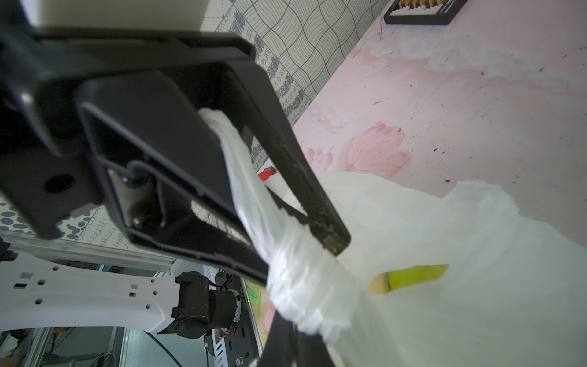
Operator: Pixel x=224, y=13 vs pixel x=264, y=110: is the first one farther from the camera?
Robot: yes
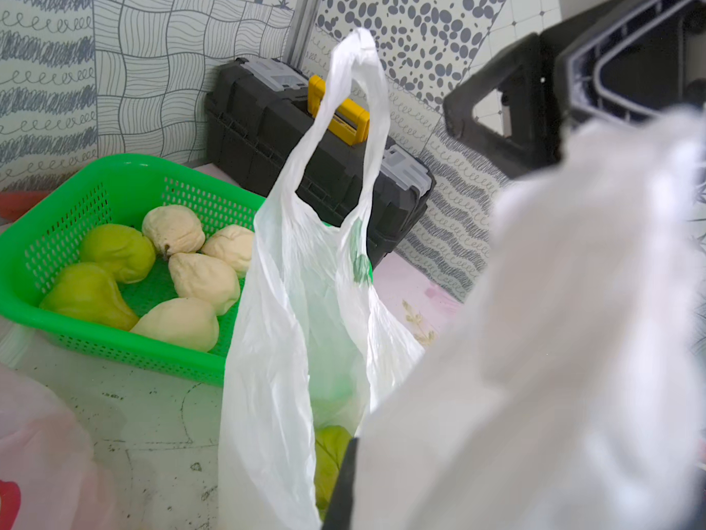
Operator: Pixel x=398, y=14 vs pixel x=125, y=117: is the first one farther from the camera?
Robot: yes
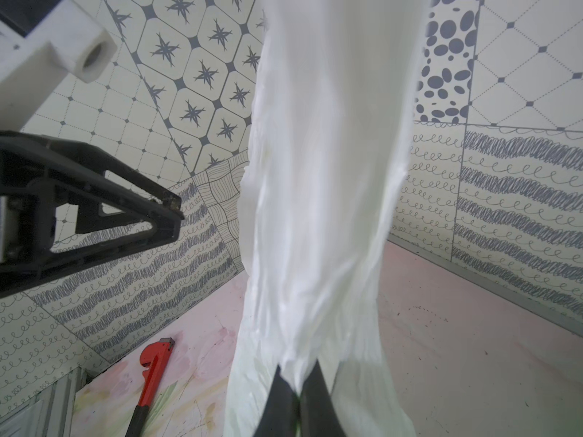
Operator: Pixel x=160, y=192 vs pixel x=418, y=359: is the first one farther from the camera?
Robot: no
